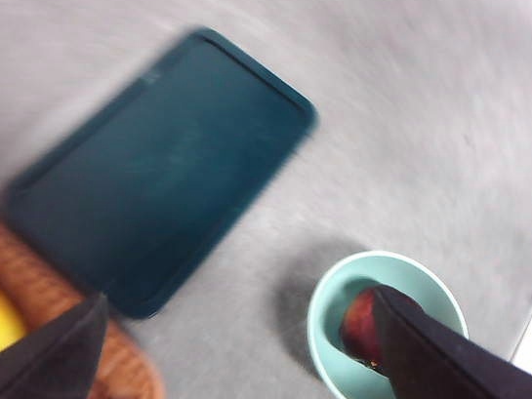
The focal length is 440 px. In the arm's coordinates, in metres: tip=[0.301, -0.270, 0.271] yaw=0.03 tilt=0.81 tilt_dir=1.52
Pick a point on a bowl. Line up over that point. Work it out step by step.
Bowl: at (365, 391)
Where the gripper would land: (217, 373)
Error right in the image: about 0.115 m
Error up in the image: about -0.013 m
Image right, in the arm's axes = (cos(yaw), sin(yaw)) = (cos(0.03), sin(0.03)) = (1.000, 0.030)
Image up, in the arm's axes = (-sin(yaw), cos(yaw)) = (-0.030, 1.000)
Move = error right * image right + error up * image up = 0.115 * (1.000, 0.030) + (-0.013) * (-0.030, 1.000) = (0.115, -0.010) m
Target = tip + move = (0.301, -0.270) + (0.115, -0.010) = (0.416, -0.280) m
Distance to move = sqrt(0.115^2 + (-0.010)^2) = 0.115 m
Lined up before moving (within 0.02 m)? 0.115 >= 0.02, so no
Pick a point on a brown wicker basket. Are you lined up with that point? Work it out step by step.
Brown wicker basket: at (127, 396)
Where the gripper would land: (217, 373)
Error right in the image: about -0.060 m
Error up in the image: about -0.018 m
Image right, in the arm's axes = (cos(yaw), sin(yaw)) = (cos(0.03), sin(0.03)) = (1.000, 0.030)
Image up, in the arm's axes = (-sin(yaw), cos(yaw)) = (-0.030, 1.000)
Move = error right * image right + error up * image up = -0.060 * (1.000, 0.030) + (-0.018) * (-0.030, 1.000) = (-0.059, -0.020) m
Target = tip + move = (0.301, -0.270) + (-0.059, -0.020) = (0.242, -0.290) m
Distance to move = sqrt((-0.059)^2 + (-0.020)^2) = 0.062 m
Lined up (within 0.02 m)? 0.062 >= 0.02, so no
